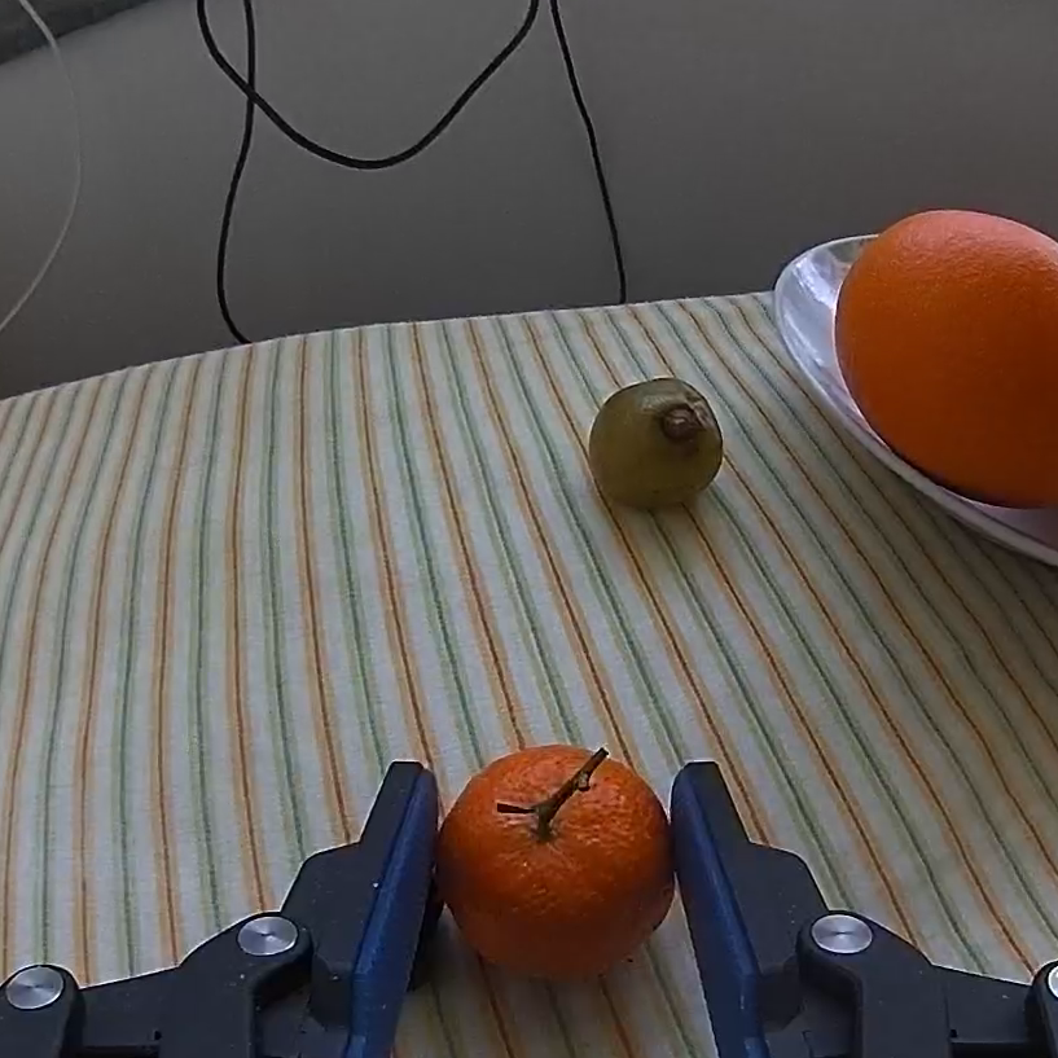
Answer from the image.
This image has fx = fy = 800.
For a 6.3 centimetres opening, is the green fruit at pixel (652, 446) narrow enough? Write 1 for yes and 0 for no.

1

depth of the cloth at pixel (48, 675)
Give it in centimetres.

~15.9 centimetres

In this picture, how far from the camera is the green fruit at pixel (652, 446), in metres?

~0.180 metres

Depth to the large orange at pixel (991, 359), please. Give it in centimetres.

~13.3 centimetres

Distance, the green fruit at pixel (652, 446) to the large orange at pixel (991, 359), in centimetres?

~7.9 centimetres

